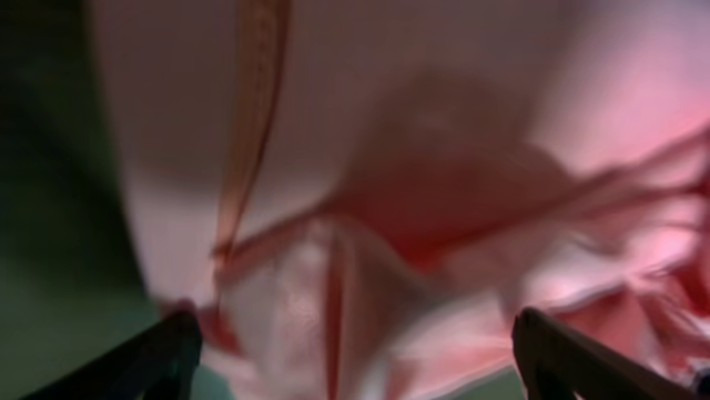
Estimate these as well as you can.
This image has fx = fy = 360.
- How far away does the surface at (181, 205) sit from the point where this was shot?
A: 11.0 cm
B: 6.5 cm
C: 18.8 cm
D: 32.0 cm
- B
- How far into the scene is the surface at (425, 30), counting from the camera?
A: 14.7 cm
B: 9.0 cm
C: 5.5 cm
- C
- Length of the straight line joining the surface at (181, 205) and the surface at (459, 109)?
A: 3.2 cm
B: 5.4 cm
- B
- What's the range from the camera to the surface at (48, 180)?
A: 1.5 cm
B: 6.9 cm
C: 14.8 cm
D: 3.3 cm
- B
- Along the viewing direction, how far away is the surface at (358, 268)?
A: 15.0 cm
B: 7.2 cm
C: 3.5 cm
- B
- Depth to the surface at (459, 109), please.
A: 6.8 cm
B: 4.0 cm
- A
- For this image, determine the depth of the surface at (68, 223).
A: 11.9 cm
B: 7.6 cm
- B
- How distant is the surface at (68, 223) from the surface at (425, 30)?
A: 3.7 cm
B: 8.1 cm
- B
